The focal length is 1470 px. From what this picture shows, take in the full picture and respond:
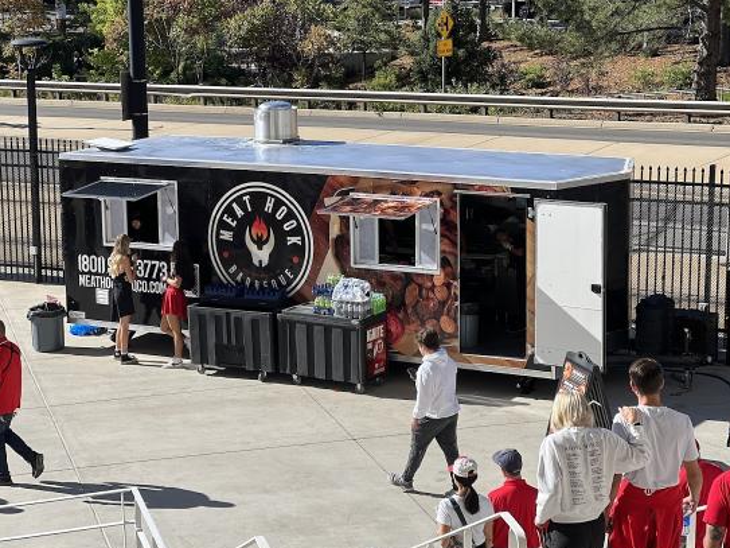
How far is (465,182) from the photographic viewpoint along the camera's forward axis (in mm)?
15468

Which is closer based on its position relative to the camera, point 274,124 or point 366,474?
point 366,474

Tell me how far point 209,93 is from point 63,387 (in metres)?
28.6

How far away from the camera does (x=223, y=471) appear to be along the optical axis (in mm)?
13341

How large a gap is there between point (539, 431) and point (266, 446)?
2689mm

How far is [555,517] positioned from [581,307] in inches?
266

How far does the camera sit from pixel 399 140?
121 ft

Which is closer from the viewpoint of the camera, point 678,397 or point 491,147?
point 678,397

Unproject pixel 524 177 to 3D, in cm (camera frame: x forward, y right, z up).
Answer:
(1537, 167, 101)

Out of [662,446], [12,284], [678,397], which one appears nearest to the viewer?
[662,446]

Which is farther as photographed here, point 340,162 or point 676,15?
point 676,15

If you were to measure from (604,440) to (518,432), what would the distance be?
6031mm

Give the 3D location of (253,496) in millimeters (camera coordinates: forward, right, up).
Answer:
(12672, -963, -1915)

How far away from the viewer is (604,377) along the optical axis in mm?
16213

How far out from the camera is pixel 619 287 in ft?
52.4

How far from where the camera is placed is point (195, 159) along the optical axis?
17.1 m

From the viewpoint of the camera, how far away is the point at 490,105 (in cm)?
3996

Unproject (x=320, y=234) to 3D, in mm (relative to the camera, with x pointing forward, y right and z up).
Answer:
(16544, -500, 439)

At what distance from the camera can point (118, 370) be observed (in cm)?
1697

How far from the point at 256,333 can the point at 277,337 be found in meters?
0.25

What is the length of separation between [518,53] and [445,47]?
14.4 m

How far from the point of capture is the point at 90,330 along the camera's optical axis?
1846 cm

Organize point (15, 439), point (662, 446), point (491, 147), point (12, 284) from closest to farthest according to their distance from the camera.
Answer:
1. point (662, 446)
2. point (15, 439)
3. point (12, 284)
4. point (491, 147)
